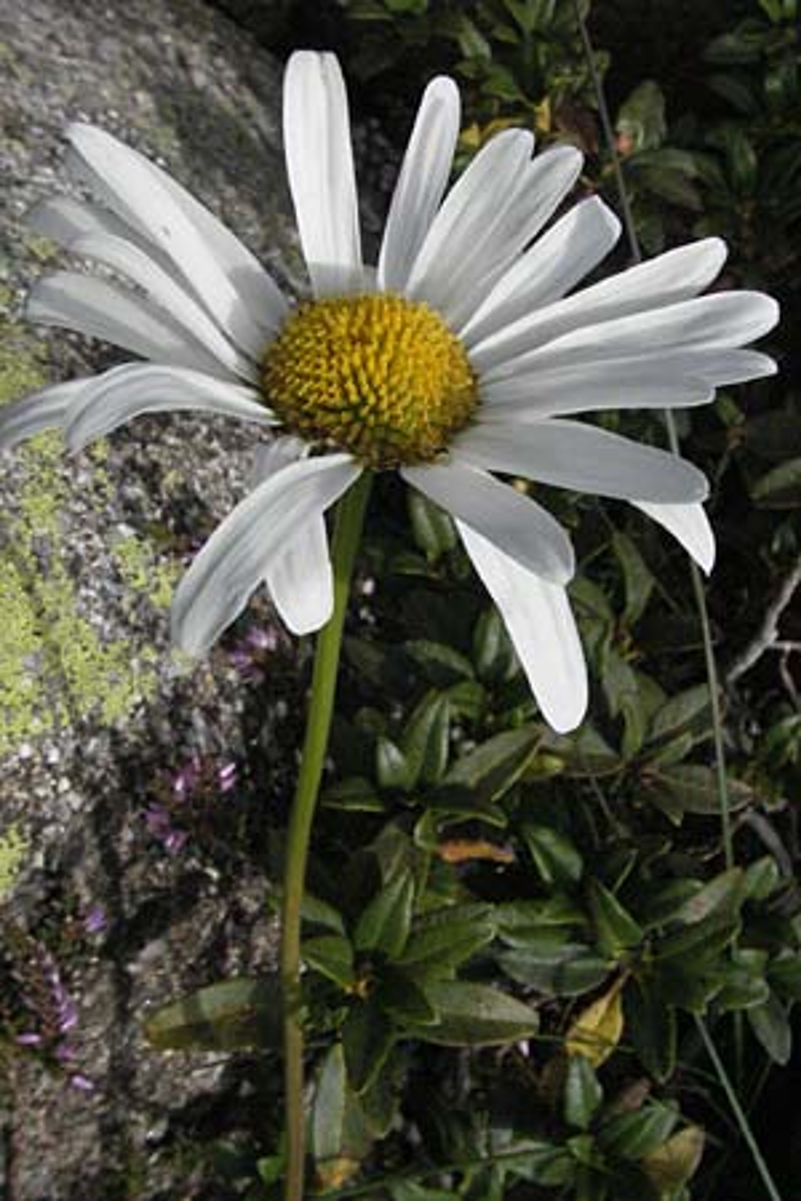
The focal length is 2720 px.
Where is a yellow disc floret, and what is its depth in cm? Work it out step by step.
Position in the image: (372, 380)
Edge pixels: (268, 353), (473, 404)
Apparent span = √((473 - 268)² + (404 - 353)²) = 211 px
Actual span ≈ 1.8 cm
Depth = focal length × actual span / apparent span = 2720 × 1.8 / 211 = 23.2 cm
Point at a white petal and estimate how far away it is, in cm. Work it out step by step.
Position in the image: (620, 382)
Edge pixels: (481, 398), (775, 364)
Apparent span = √((775 - 481)² + (398 - 364)²) = 296 px
Actual span ≈ 2.4 cm
Depth = focal length × actual span / apparent span = 2720 × 2.4 / 296 = 22.1 cm
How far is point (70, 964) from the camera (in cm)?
27.6
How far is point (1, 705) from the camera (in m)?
0.268
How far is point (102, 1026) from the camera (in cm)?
28.1
